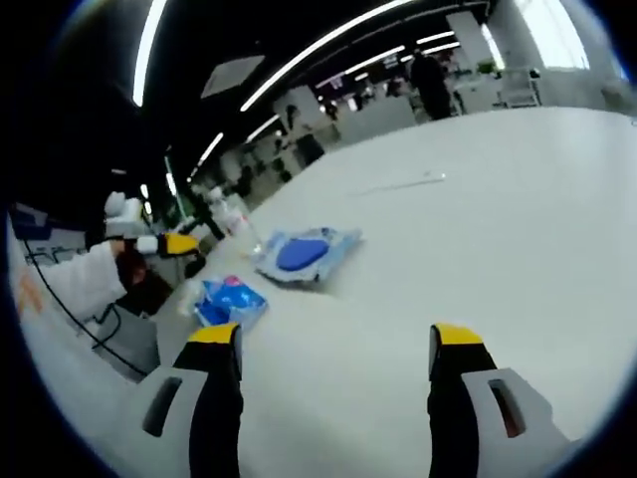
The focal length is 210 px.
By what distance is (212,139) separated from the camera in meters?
3.889

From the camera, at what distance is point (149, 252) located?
8.64 inches

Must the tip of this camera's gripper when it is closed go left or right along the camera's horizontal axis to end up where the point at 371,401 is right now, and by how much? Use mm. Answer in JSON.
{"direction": "right", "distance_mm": 21}

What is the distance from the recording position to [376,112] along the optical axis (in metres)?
0.964

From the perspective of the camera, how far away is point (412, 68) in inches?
61.44

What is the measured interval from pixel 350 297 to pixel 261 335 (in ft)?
0.426

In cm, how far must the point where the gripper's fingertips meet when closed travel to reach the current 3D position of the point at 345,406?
8.6

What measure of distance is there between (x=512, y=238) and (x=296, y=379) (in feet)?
0.899

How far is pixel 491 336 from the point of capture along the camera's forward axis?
116 millimetres

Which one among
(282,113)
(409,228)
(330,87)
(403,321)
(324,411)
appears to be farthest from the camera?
(282,113)

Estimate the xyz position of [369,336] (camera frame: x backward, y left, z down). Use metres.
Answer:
(-0.180, -0.037, 0.096)

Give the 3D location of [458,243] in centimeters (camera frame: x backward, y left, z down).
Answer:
(-21.2, -14.8, 1.1)

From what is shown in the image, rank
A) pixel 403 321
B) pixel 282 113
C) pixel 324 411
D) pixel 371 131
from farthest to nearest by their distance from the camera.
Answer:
pixel 282 113, pixel 371 131, pixel 403 321, pixel 324 411

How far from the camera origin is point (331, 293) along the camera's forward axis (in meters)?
0.253

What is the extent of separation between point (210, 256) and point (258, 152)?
13.612ft

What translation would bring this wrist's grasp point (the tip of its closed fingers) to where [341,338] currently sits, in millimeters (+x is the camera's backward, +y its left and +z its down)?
(-64, 0, 49)

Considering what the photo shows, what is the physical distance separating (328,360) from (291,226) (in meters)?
0.362

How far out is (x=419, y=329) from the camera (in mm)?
160

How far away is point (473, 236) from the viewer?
0.206 metres

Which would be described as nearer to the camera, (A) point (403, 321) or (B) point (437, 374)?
(B) point (437, 374)

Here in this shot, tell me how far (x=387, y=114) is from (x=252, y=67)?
2860 millimetres

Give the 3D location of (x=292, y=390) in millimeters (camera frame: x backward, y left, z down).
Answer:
(-160, 37, 152)

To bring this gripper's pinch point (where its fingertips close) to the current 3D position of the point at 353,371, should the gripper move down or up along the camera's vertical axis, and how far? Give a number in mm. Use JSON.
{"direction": "down", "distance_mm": 66}

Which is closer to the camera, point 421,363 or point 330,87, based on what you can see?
point 421,363

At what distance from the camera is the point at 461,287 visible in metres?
0.169

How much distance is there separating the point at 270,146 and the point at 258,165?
1.677ft

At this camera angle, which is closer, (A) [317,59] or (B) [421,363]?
(B) [421,363]
